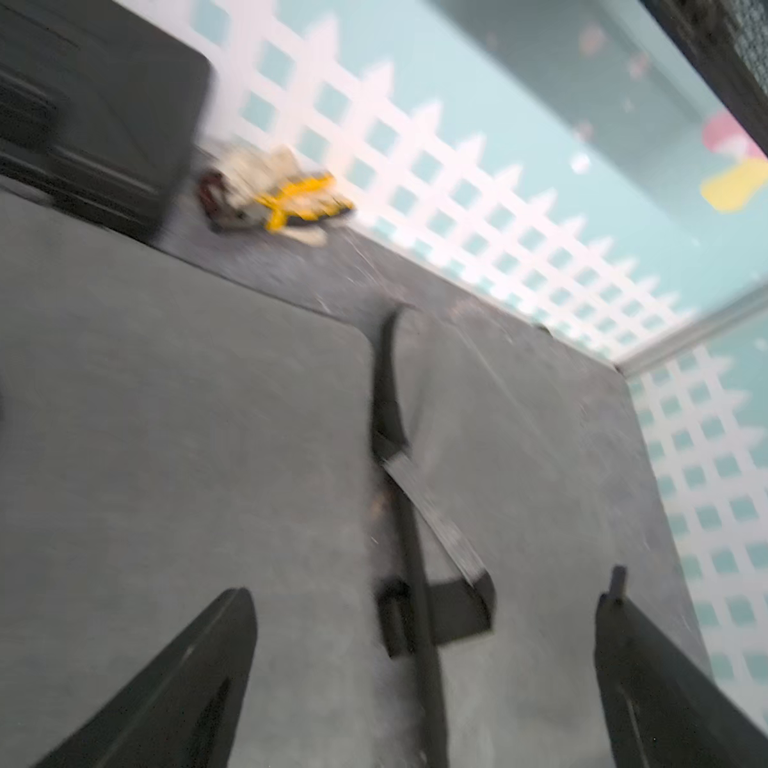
Which direction, left or right, aligns the end effector with the black strap at [438, 612]? Tell me briefly. Right!
Looking down the gripper's axis, how far ahead of the tips is the black strap at [438, 612]? Tell me briefly. About 151 mm.
